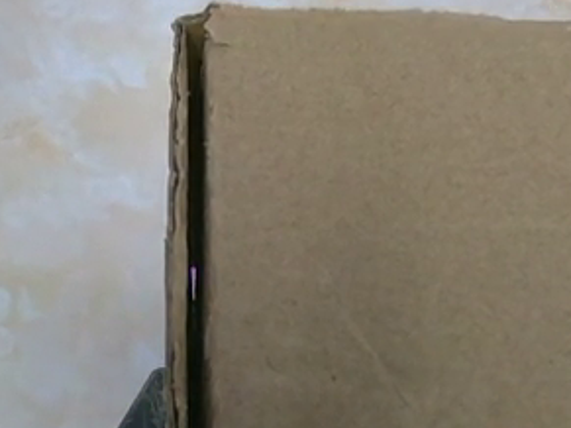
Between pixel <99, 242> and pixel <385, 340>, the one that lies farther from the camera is pixel <99, 242>.
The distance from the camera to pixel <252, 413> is 6.4 cm.
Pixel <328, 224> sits 7.4 cm from the camera.
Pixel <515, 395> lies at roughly 6.7 cm from the camera.
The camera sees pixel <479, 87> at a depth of 8.5 cm.
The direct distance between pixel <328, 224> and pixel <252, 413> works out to 2.0 cm.
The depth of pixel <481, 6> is 45.0 cm.
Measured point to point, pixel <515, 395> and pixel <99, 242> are 26.9 cm apart.
